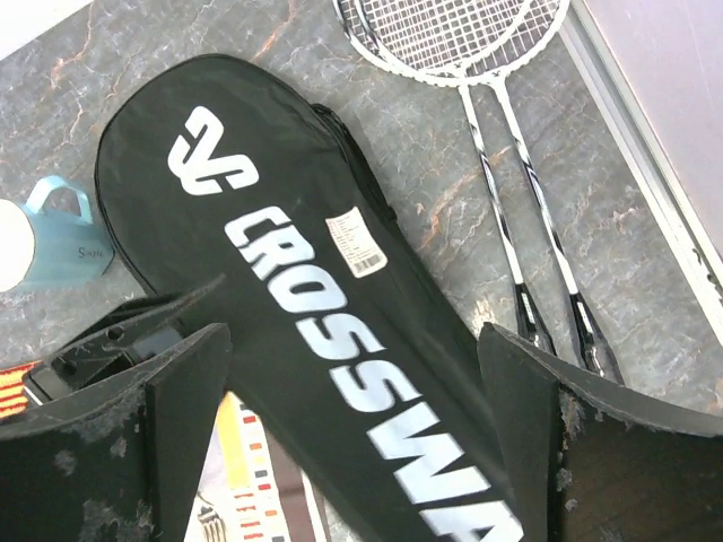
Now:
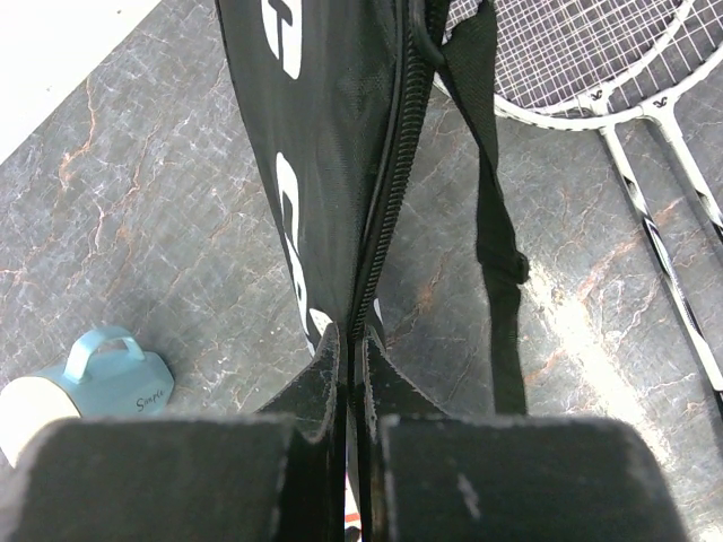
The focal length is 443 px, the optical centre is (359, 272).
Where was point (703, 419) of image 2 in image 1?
[509, 311]
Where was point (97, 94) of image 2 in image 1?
[97, 16]
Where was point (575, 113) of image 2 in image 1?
[442, 74]
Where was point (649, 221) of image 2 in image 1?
[483, 157]
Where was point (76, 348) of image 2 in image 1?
[37, 186]
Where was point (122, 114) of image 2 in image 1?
[114, 35]
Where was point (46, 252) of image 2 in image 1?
[25, 137]
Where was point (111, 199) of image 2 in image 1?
[91, 100]
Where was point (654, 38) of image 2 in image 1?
[498, 33]
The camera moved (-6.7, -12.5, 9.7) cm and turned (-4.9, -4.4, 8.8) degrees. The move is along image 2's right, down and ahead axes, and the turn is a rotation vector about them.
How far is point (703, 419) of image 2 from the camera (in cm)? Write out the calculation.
In image 1: (509, 311)
Lens distortion: small
Without the rotation = (509, 311) rotated by (4.9, 4.4, -8.8) degrees = (549, 247)
Shift in y = 247 - 419 = -172 px
Pixels from centre = 247 - 272 = -25 px
Depth = (focal length * move down - pixels from centre * move ahead) / shift = (443 * (-12.5) - (-25) * 9.7) / (-172) = (-5537.5 - (-242.5)) / (-172) = -5295 / (-172) = 30.8 cm
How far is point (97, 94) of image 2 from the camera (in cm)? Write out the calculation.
In image 1: (97, 16)
Lens distortion: small
Without the rotation = (97, 16) rotated by (4.9, 4.4, -8.8) degrees = (91, 18)
Shift in y = 18 - 94 = -76 px
Pixels from centre = 18 - 272 = -254 px
Depth = (focal length * move down - pixels from centre * move ahead) / shift = (443 * (-12.5) - (-254) * 9.7) / (-76) = (-5537.5 - (-2463.8)) / (-76) = -3073.7 / (-76) = 40.4 cm
